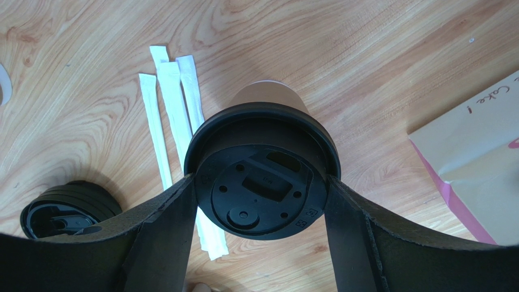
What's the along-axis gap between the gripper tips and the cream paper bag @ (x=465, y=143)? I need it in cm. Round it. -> Around 7 centimetres forward.
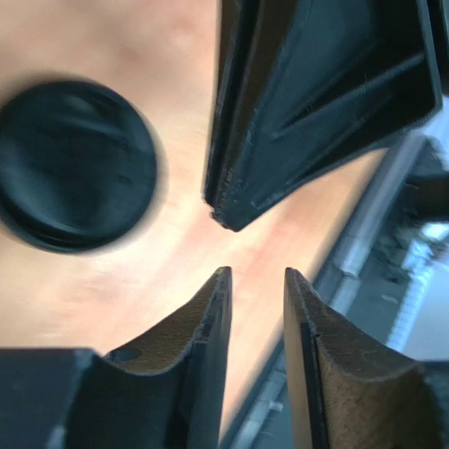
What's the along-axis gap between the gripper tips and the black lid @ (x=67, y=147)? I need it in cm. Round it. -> Around 7 centimetres forward.
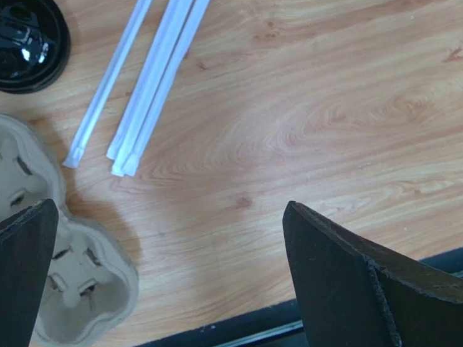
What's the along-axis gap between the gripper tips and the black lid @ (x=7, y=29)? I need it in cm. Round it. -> Around 21 centimetres forward.
